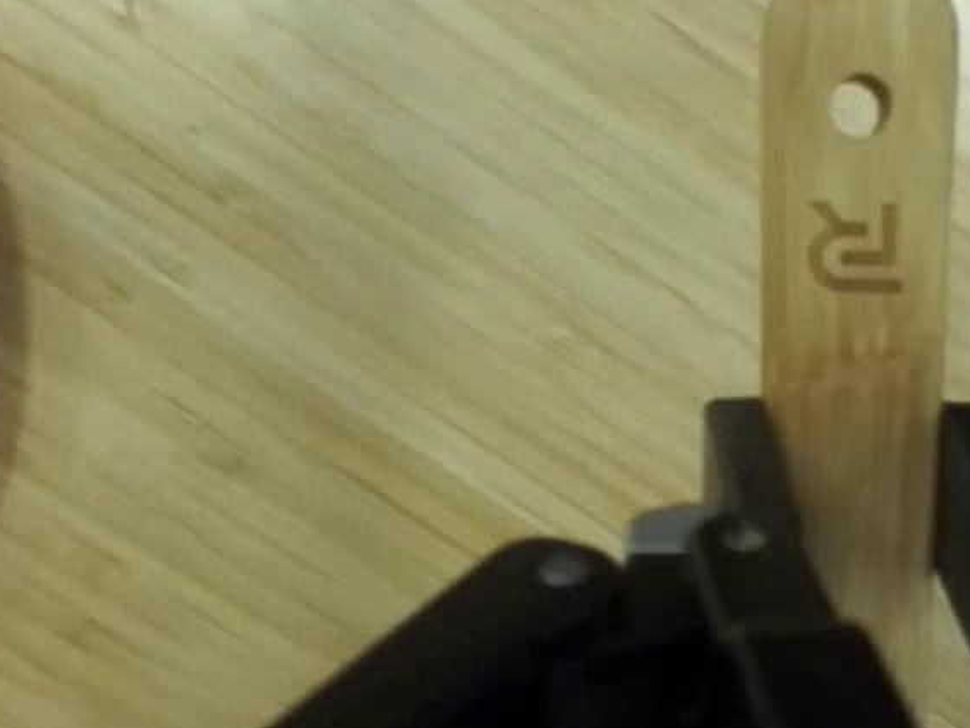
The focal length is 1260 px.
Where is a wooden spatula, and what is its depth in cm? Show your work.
Position in the image: (860, 24)
Edges: (763, 338), (945, 338)
Size in the image = 945 − 763 = 182 px
Physical size ≈ 2.3 cm
Depth = focal length × physical size / size in the image = 1260 × 2.3 / 182 = 15.9 cm
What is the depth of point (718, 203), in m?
0.282
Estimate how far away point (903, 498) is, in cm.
16.2
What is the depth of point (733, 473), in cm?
14.6
